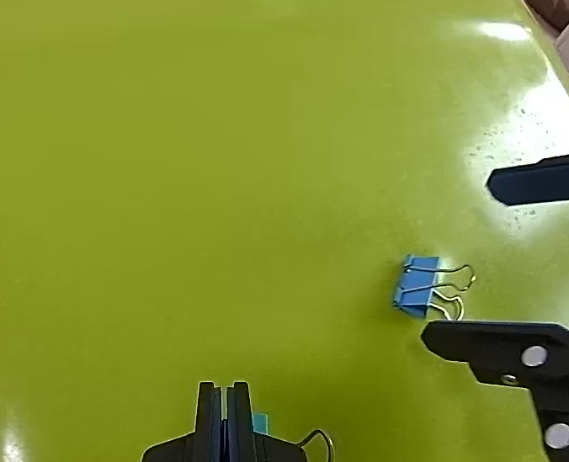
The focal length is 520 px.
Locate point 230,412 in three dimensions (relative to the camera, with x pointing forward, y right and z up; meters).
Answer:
(0.105, -0.011, -0.039)

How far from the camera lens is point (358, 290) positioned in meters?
0.208

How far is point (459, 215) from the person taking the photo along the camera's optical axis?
242 mm

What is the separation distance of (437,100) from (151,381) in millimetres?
209

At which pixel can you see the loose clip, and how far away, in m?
[417,286], 0.207 m

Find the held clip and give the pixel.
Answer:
[261,422]

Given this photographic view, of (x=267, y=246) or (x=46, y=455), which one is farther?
(x=267, y=246)

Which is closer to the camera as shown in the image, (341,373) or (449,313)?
(341,373)

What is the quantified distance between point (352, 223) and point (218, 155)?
0.210 ft

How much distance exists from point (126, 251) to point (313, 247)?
2.94 inches

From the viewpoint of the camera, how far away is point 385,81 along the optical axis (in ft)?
0.879

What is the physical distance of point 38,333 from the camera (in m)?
0.167

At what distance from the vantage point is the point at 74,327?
0.172 metres

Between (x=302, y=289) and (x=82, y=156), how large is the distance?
106 millimetres

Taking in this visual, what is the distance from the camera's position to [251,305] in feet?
0.635

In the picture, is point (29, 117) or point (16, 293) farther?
point (29, 117)

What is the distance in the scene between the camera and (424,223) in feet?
0.763

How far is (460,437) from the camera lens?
192 mm

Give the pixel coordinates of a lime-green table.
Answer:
(135, 84)

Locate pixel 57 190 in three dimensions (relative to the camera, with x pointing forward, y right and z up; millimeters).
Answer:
(193, -90, 17)
